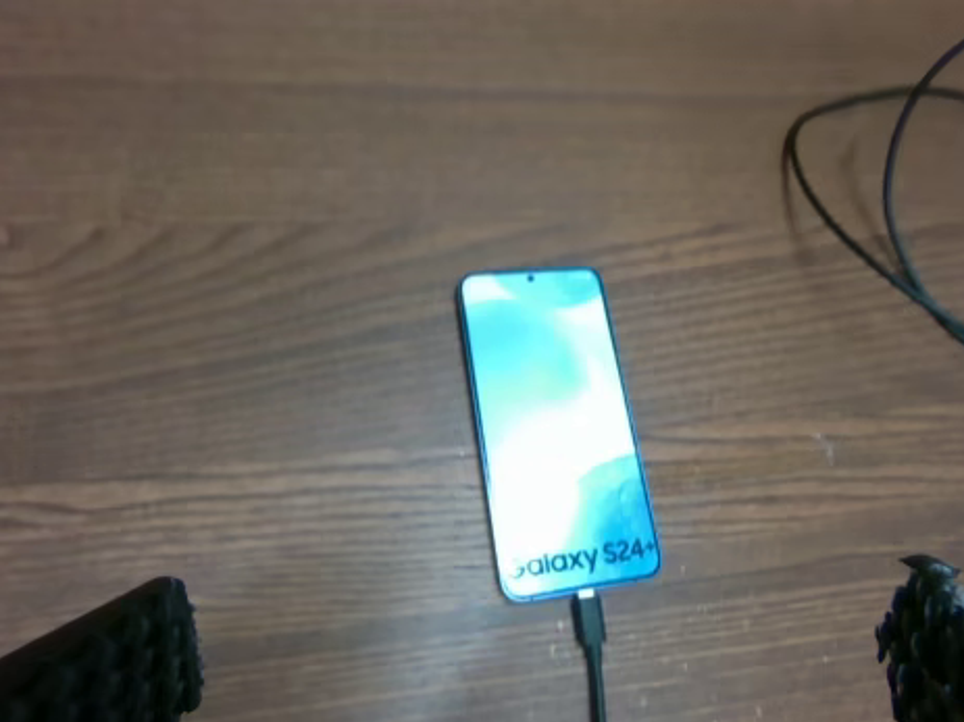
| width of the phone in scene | 2.9 inches |
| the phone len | 6.2 inches |
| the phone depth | 12.6 inches |
